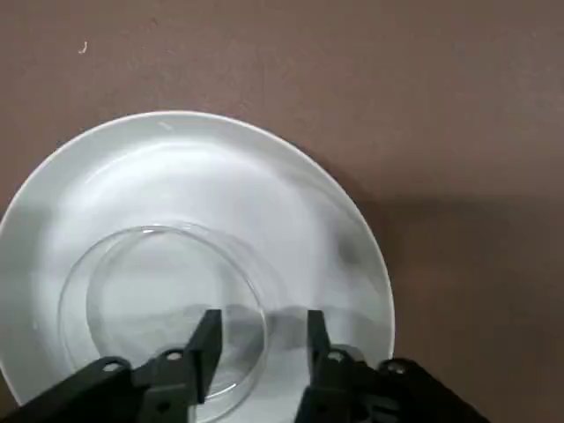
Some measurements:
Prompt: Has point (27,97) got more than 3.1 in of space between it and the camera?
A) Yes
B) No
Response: A) Yes

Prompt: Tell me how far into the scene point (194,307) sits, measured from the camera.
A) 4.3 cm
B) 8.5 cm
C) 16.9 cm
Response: C) 16.9 cm

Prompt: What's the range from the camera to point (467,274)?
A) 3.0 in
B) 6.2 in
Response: B) 6.2 in

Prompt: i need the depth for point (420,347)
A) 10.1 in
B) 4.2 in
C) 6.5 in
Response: C) 6.5 in

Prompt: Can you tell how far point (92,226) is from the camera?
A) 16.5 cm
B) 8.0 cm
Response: A) 16.5 cm

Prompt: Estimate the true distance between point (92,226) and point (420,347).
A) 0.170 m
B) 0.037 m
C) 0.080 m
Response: A) 0.170 m

